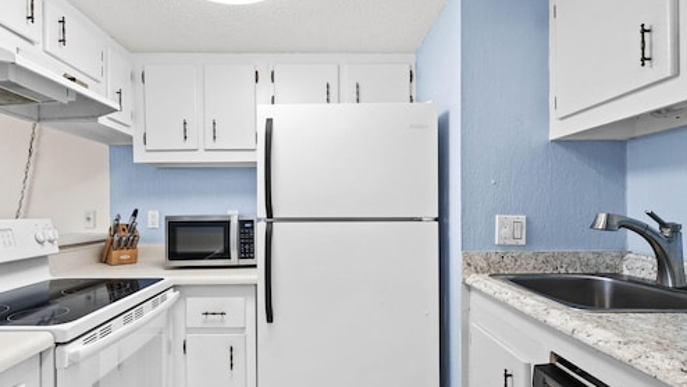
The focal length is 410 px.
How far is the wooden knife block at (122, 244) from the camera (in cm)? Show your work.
Edge pixels: (120, 223), (120, 265)
Actual size ≈ 25.7 cm
Size in pixels = 265 - 223 = 42 px
Distance from the camera = focal length · actual size / size in pixels = 410 · 25.7 / 42 = 250.9 cm
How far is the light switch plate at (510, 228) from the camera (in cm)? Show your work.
Edge pixels: (494, 230), (526, 230)
Actual size ≈ 12.7 cm
Size in pixels = 526 - 494 = 32 px
Distance from the camera = focal length · actual size / size in pixels = 410 · 12.7 / 32 = 162.7 cm
